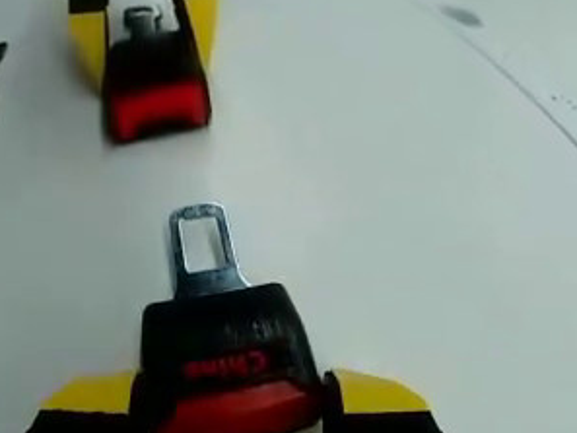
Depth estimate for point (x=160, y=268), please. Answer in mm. It's about 146 millimeters away.
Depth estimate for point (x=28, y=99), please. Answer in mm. It's about 205 millimeters away.
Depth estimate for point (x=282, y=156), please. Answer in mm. It's about 190 millimeters away.
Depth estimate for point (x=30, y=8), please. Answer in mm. It's about 294 millimeters away.
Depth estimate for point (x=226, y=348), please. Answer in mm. It's about 110 millimeters away.
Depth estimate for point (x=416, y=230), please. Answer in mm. It's about 170 millimeters away.
